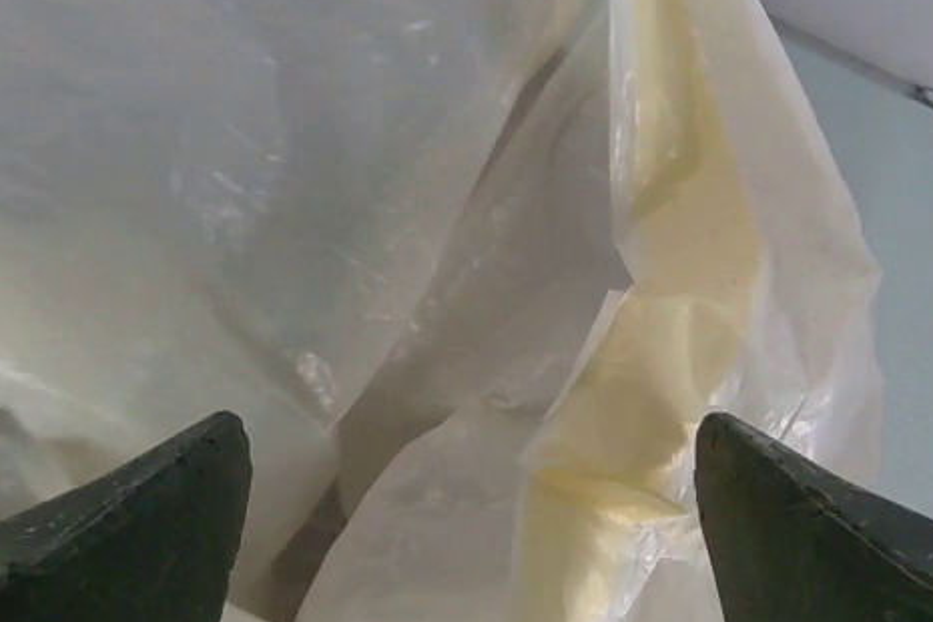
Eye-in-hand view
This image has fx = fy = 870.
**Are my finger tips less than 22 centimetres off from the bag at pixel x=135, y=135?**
yes

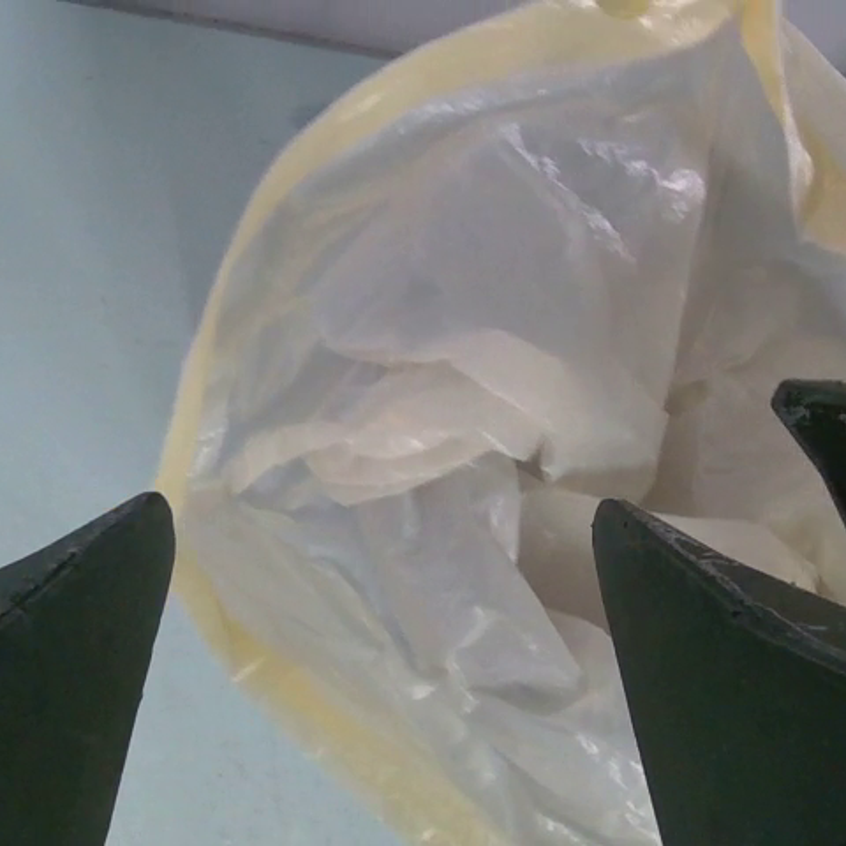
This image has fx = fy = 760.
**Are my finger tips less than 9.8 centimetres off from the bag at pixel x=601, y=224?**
no

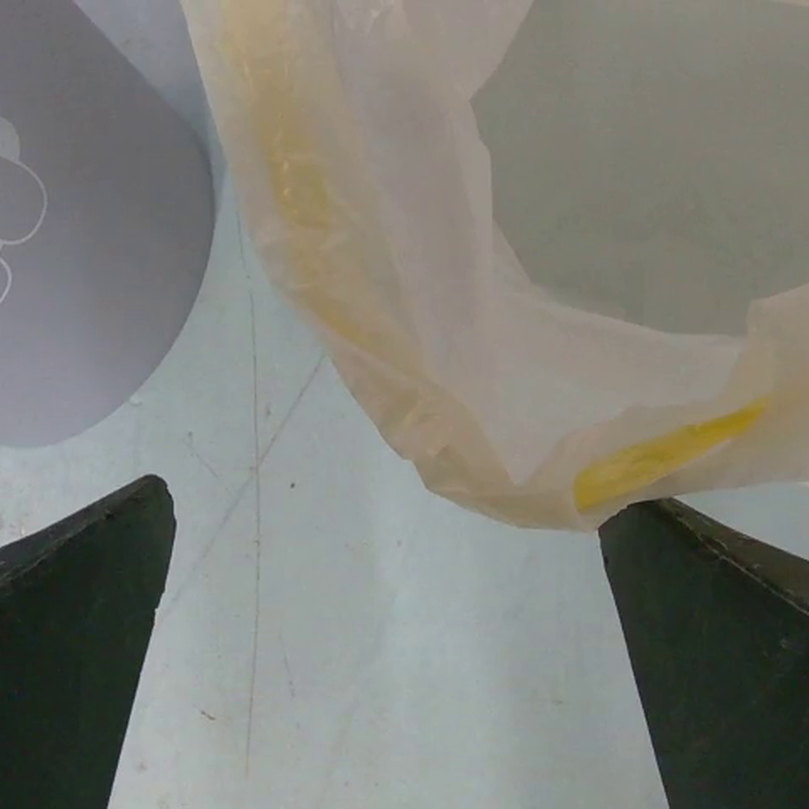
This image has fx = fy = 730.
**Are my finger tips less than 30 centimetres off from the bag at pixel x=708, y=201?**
yes

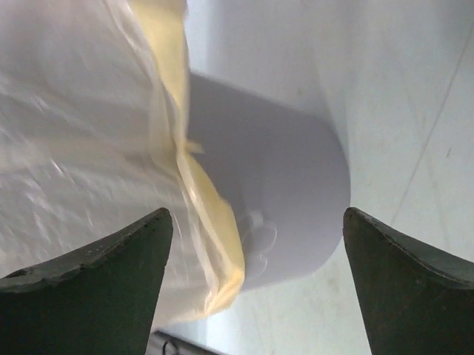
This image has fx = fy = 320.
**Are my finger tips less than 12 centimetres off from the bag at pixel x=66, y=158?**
yes

